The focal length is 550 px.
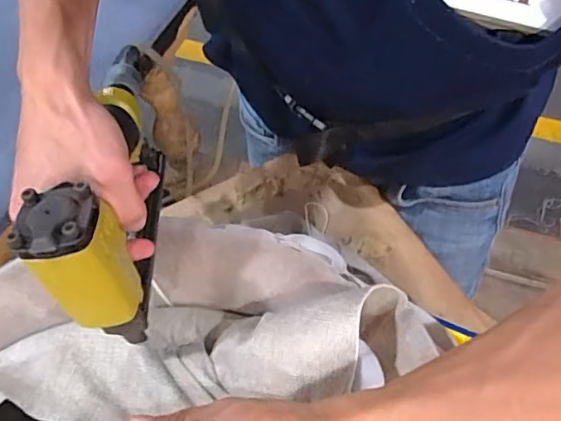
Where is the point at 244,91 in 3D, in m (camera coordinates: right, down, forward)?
(-0.038, -0.125, 0.571)

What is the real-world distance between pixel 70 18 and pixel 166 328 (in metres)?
0.230

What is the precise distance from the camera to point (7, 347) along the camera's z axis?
42.4 centimetres

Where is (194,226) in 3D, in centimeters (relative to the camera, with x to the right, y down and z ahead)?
(-7.2, 1.3, 45.6)

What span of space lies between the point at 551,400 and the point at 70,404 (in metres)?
0.283

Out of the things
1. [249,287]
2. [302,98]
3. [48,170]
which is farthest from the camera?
[302,98]

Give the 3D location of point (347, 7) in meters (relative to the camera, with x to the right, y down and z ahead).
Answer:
(0.032, -0.098, 0.261)

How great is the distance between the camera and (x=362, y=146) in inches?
18.77

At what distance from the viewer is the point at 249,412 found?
31.1 cm

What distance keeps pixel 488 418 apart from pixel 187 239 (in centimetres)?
26.0

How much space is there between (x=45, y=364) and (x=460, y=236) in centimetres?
39.4

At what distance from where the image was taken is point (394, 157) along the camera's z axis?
1.591ft

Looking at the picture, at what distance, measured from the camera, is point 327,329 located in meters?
0.335

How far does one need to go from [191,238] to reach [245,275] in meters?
0.058

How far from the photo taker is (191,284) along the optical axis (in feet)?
1.411

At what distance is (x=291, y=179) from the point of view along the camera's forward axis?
57.7 centimetres

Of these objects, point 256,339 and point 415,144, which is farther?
point 415,144

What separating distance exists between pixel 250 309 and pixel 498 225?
292mm

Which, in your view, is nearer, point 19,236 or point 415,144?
point 19,236

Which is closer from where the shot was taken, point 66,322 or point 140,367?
point 140,367

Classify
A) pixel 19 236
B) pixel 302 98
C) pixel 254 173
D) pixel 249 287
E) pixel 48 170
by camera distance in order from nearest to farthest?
pixel 19 236 < pixel 48 170 < pixel 249 287 < pixel 302 98 < pixel 254 173

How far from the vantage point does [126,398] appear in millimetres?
370

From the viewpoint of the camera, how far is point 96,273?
306 mm
